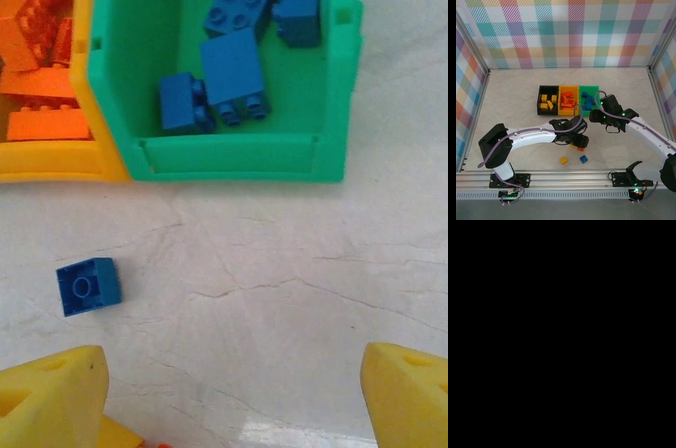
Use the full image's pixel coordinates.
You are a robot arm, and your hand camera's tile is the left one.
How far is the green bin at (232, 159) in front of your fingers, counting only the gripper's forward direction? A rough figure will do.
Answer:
roughly 12 cm
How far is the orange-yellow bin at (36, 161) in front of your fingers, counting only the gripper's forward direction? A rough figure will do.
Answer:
roughly 15 cm
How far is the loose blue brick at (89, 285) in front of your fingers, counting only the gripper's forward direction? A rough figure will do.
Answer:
roughly 12 cm
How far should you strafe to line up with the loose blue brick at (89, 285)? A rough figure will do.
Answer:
9 cm left
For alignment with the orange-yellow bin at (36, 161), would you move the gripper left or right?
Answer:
left
